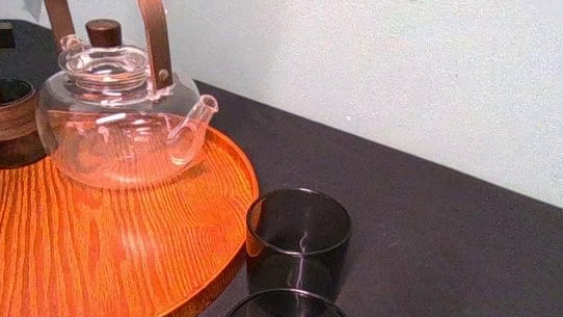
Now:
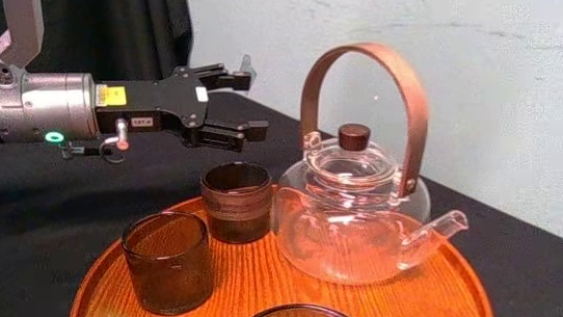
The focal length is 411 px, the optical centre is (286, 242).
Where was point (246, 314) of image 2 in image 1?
[17, 231]
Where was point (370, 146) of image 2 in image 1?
[128, 44]
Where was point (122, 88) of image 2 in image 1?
out of view
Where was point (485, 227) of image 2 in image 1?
[272, 126]
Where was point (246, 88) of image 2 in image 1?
out of view
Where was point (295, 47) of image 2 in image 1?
out of view
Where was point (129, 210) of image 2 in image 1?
out of view
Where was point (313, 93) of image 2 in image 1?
out of view
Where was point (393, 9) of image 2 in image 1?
out of view
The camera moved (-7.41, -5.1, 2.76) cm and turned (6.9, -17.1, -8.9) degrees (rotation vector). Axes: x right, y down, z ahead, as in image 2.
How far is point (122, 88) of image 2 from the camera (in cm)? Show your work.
In image 1: out of view, so can't triangulate
Depth ≈ 37.3 cm
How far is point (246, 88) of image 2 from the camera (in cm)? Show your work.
In image 1: out of view, so can't triangulate
Depth ≈ 43.8 cm
